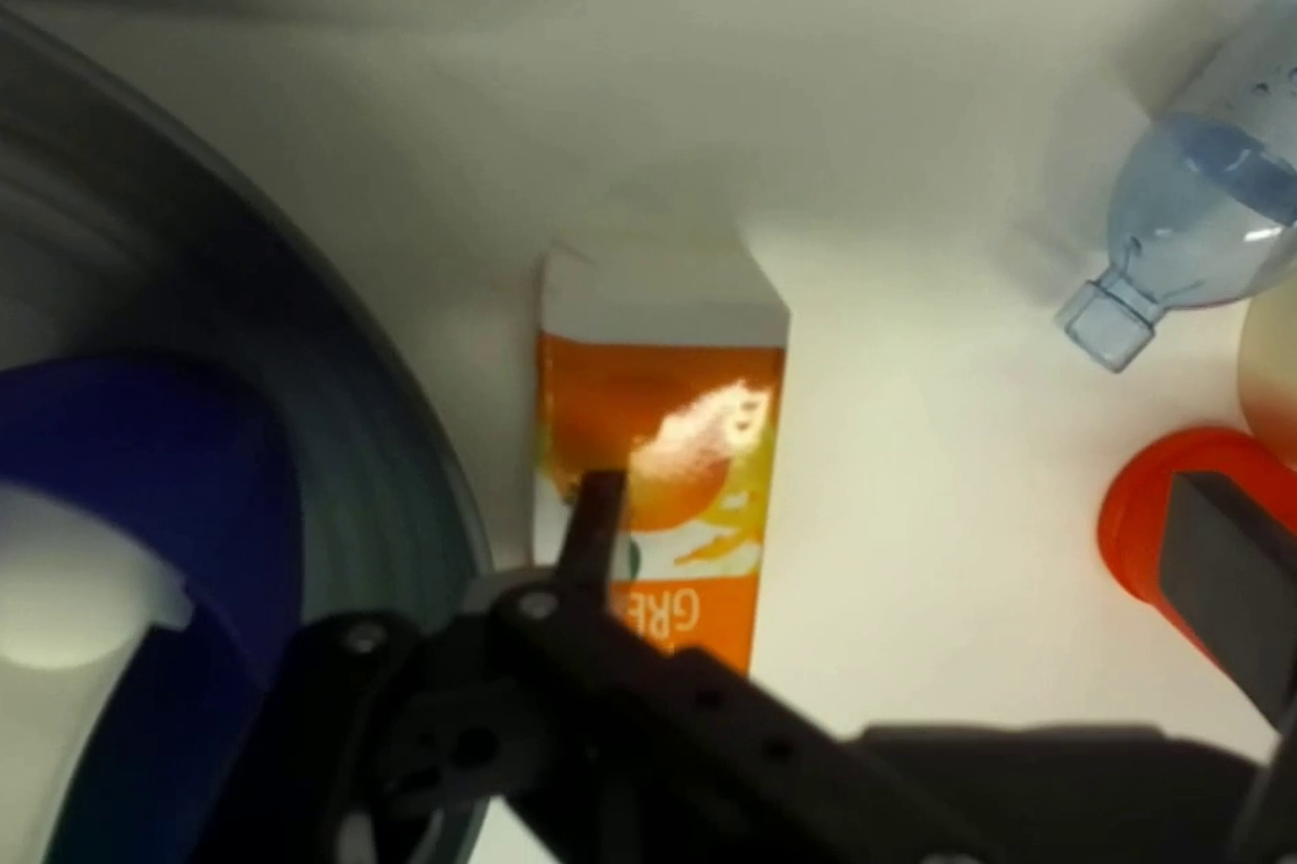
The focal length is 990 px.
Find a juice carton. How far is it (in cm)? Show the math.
Location: (662, 313)
Endpoints: (538, 436), (772, 462)
Size in pixels = √((772 − 538)² + (462 − 436)²) = 235 px
Physical size ≈ 3.9 cm
Depth = focal length × physical size ÷ size in pixels = 990 × 3.9 ÷ 235 = 16.4 cm
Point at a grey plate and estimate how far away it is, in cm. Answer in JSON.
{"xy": [49, 232], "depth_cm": 17.1}
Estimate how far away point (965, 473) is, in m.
0.223
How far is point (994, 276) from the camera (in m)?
0.207
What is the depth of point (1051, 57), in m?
0.191
